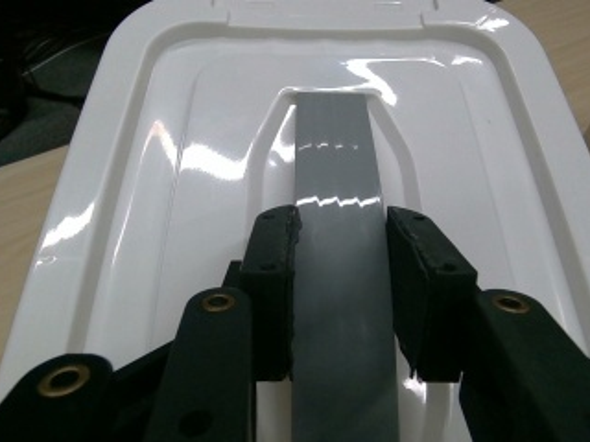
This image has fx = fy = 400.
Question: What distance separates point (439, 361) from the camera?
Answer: 3.0 in

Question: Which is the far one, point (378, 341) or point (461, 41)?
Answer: point (461, 41)

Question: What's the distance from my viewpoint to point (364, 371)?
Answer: 3.3 in

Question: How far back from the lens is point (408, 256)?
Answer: 3.2 in

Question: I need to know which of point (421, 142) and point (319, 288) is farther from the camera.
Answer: point (421, 142)

